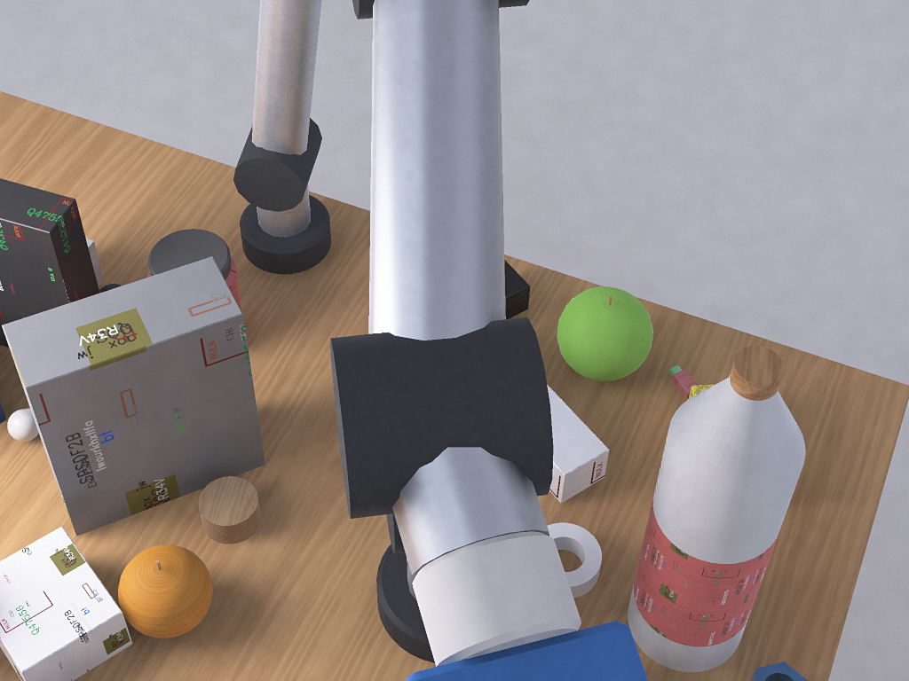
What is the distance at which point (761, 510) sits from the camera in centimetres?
89.6

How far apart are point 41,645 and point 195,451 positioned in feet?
0.630

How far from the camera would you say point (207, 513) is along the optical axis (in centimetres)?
111.1

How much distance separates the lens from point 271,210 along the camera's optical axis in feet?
4.122

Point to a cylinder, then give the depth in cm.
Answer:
(230, 510), 111.4 cm

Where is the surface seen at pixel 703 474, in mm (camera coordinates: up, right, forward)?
(-84, 156, 886)

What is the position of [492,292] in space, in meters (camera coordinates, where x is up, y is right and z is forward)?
(0.023, 0.018, 0.666)

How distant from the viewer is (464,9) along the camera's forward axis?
2.318ft

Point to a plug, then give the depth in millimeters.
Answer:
(682, 380), 1228 millimeters

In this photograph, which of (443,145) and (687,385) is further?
(687,385)

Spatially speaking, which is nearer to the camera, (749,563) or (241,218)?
(749,563)

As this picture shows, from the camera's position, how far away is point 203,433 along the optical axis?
110.7cm

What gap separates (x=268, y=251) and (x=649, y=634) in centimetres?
49.6

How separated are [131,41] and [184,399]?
1884 mm

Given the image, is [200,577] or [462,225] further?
[200,577]

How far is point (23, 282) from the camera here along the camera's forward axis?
1166mm

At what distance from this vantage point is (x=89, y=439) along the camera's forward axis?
3.444 feet

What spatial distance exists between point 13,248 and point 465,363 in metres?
0.623

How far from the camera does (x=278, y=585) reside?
1.102 meters
